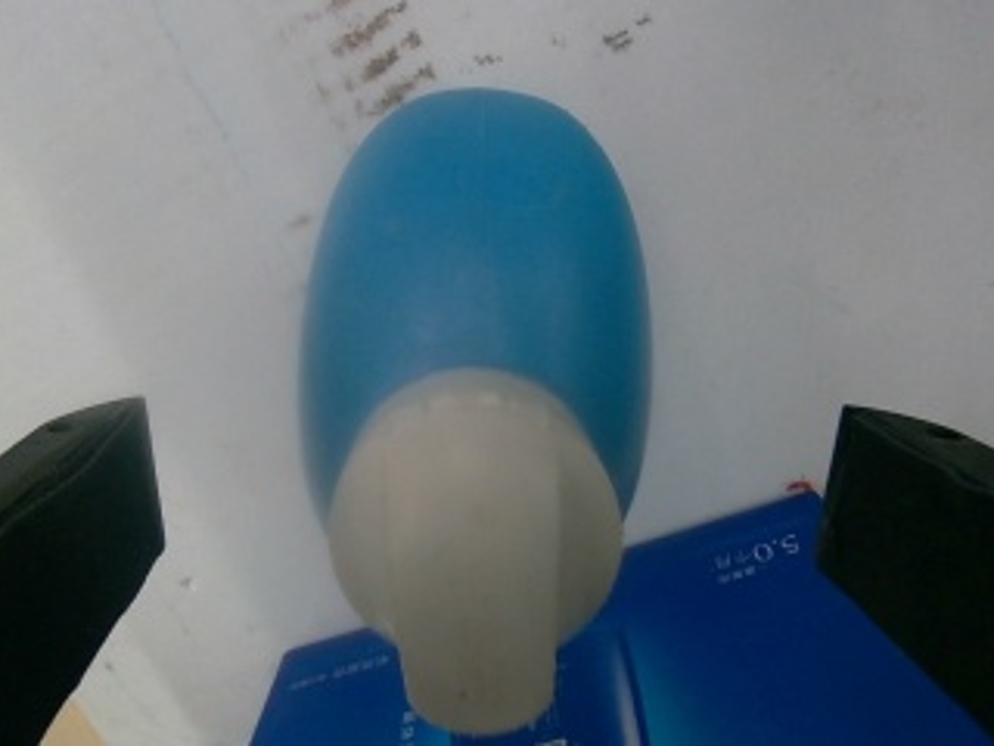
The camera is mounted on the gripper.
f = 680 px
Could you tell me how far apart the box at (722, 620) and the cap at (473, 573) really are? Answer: ~20.4 centimetres.
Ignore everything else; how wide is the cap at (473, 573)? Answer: ~3.1 centimetres.
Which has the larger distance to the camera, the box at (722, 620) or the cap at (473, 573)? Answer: The box.
